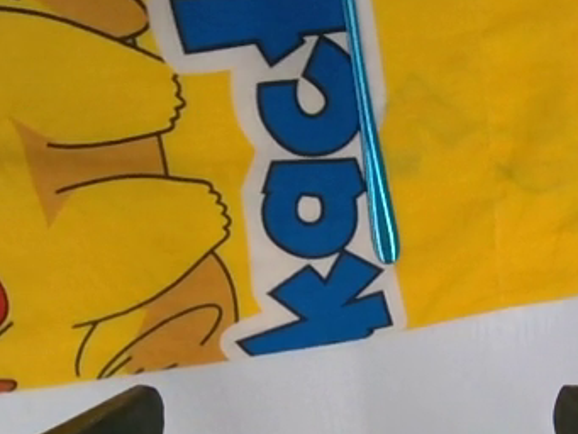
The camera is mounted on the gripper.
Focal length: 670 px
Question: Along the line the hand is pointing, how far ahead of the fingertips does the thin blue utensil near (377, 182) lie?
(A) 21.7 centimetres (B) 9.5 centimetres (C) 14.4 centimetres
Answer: (C)

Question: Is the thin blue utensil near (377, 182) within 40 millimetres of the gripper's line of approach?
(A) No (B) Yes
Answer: (A)

